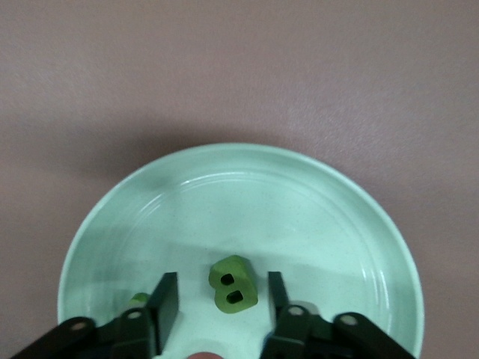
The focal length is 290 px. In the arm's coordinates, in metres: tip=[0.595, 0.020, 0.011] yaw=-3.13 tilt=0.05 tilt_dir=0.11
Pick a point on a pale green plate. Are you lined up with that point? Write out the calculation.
Pale green plate: at (266, 205)
Going straight down, the gripper lands at: (222, 286)
Gap right in the picture ~ 0.026 m
Gap up in the picture ~ 0.044 m
Picture right, in the arm's axes = (cos(yaw), sin(yaw)) = (cos(-3.13), sin(-3.13)) = (-1.000, -0.012)
Picture up, in the arm's axes = (-sin(yaw), cos(yaw)) = (0.012, -1.000)
Move = gap right * picture right + gap up * picture up = 0.026 * (-1.000, -0.012) + 0.044 * (0.012, -1.000) = (-0.025, -0.044) m
Target = tip + move = (0.595, 0.020) + (-0.025, -0.044) = (0.570, -0.024) m
Distance to move = sqrt((-0.025)**2 + (-0.044)**2) = 0.051 m
Lined up (within 0.02 m)? 0.051 >= 0.02, so no
